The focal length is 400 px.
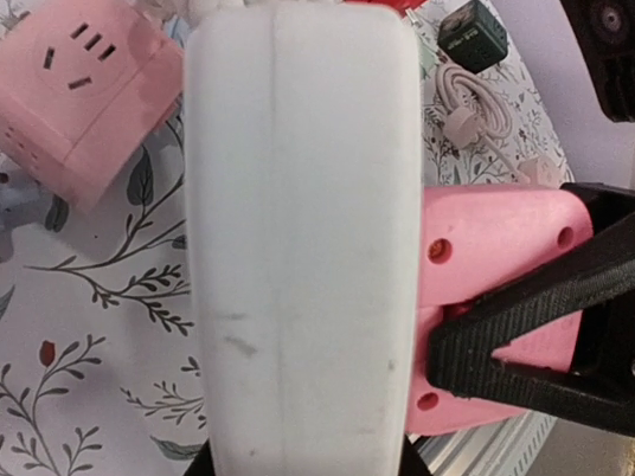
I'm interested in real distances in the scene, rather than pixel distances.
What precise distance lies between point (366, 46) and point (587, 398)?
0.101m

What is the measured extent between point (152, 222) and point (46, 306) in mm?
67

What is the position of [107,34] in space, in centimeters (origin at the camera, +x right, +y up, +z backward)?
(-7.1, 6.8, -11.2)

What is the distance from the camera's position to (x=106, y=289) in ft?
0.561

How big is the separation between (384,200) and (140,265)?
166mm

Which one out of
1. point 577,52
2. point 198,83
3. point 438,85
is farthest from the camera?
point 577,52

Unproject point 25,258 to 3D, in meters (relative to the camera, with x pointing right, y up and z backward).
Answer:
(-0.133, -0.011, -0.151)

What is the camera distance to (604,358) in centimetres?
9.4

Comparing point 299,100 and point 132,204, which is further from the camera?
point 132,204

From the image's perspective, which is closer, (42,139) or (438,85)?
(42,139)

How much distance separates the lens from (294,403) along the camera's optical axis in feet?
0.169

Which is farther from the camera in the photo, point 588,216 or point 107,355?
point 107,355

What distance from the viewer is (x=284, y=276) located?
48mm

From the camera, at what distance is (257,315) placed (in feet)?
0.159

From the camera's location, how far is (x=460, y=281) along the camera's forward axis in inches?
3.38

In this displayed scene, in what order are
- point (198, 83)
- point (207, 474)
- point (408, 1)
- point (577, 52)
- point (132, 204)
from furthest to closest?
1. point (577, 52)
2. point (408, 1)
3. point (132, 204)
4. point (207, 474)
5. point (198, 83)

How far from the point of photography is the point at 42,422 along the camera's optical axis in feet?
0.459

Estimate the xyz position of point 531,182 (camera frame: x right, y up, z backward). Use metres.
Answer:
(0.233, 0.058, -0.396)

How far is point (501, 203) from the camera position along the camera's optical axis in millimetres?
83

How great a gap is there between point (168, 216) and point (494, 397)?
0.552 feet

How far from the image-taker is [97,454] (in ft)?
0.494

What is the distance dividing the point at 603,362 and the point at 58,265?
0.704ft

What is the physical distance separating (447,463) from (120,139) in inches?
12.14
